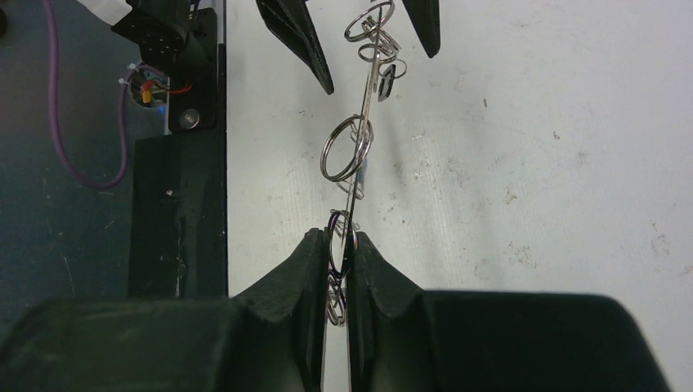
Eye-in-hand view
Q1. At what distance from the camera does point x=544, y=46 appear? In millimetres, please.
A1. Around 457 mm.

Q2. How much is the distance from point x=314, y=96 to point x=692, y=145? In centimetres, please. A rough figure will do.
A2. I'd say 45 cm.

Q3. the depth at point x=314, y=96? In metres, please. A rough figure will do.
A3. I'd estimate 0.49 m.

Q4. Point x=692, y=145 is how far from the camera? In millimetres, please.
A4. I'd say 401 mm.

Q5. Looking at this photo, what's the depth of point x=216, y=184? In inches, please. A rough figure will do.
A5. 19 in from the camera.

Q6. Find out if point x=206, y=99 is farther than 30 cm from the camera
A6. Yes.

